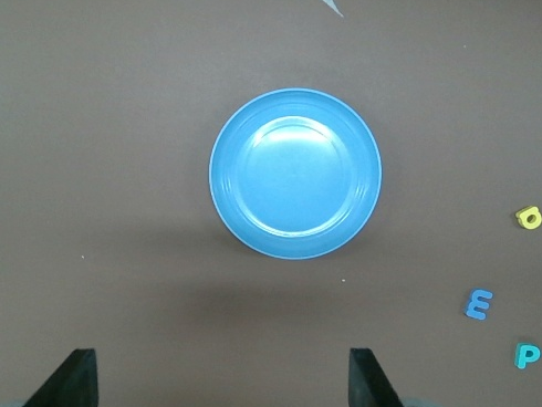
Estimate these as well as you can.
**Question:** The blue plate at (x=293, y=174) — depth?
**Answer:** 51.3 cm.

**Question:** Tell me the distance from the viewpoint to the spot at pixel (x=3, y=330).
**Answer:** 53.6 cm.

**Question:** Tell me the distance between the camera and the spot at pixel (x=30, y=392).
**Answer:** 54.7 cm.

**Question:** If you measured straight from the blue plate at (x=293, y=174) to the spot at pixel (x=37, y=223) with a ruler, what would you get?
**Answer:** 32.4 cm.

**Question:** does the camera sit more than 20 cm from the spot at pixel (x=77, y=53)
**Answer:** Yes.

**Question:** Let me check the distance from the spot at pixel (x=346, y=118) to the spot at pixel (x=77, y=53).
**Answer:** 32.7 cm.

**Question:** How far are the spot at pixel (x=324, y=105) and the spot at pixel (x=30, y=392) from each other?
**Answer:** 52.3 cm.

